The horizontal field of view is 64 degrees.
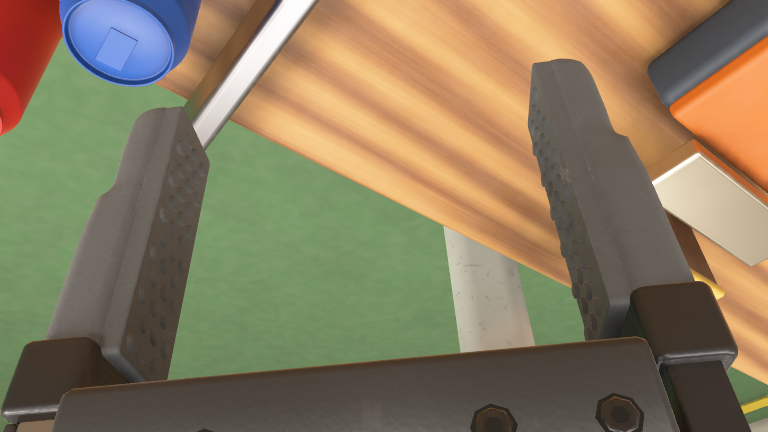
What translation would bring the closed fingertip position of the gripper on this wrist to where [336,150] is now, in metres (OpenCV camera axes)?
(-0.037, -0.037, 0.422)

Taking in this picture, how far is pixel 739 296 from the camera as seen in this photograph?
772 millimetres

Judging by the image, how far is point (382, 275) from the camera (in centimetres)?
207.4

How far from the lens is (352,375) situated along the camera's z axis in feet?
0.231

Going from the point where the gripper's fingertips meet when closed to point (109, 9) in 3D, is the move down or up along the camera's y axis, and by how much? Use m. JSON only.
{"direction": "up", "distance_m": 0.082}

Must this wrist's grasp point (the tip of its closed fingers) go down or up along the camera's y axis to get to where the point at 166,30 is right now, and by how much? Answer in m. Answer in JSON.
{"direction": "up", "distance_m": 0.074}

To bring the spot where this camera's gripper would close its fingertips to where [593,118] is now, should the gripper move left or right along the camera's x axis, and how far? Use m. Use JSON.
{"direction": "right", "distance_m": 0.041}

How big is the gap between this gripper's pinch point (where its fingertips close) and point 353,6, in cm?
34.0

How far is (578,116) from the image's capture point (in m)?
0.108

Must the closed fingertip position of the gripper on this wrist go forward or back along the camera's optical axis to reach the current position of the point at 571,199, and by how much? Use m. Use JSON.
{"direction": "back", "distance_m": 0.029}

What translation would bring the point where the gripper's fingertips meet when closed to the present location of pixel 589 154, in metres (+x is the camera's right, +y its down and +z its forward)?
(0.038, 0.011, -0.027)

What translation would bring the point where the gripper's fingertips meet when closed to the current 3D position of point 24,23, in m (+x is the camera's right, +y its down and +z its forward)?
(-0.215, -0.097, 0.250)

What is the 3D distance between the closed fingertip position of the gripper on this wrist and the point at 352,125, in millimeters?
405

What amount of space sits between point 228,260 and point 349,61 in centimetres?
158.7

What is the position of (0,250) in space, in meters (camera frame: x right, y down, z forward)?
(-1.164, 0.105, 1.883)

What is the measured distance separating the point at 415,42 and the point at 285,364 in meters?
2.233

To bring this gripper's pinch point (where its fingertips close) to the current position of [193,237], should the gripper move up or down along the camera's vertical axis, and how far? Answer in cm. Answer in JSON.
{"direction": "down", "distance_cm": 2.5}

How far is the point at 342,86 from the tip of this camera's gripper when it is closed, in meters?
0.378

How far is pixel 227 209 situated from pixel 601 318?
1762mm

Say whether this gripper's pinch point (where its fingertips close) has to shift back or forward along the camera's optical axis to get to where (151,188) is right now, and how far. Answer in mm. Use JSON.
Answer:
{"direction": "back", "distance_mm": 19}
